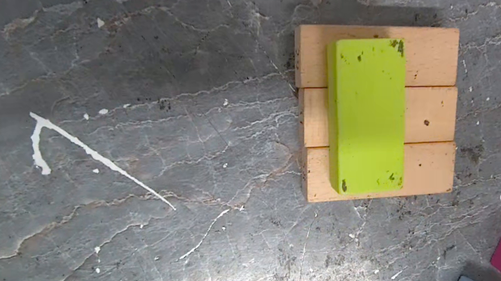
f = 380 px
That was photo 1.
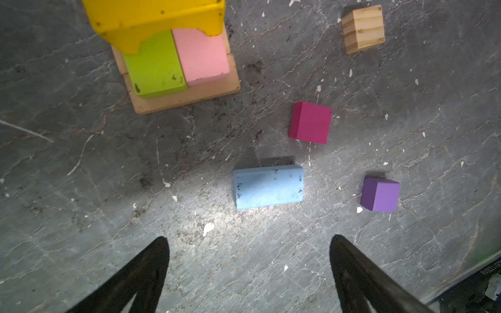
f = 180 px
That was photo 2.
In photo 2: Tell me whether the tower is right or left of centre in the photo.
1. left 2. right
1
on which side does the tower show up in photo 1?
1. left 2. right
2
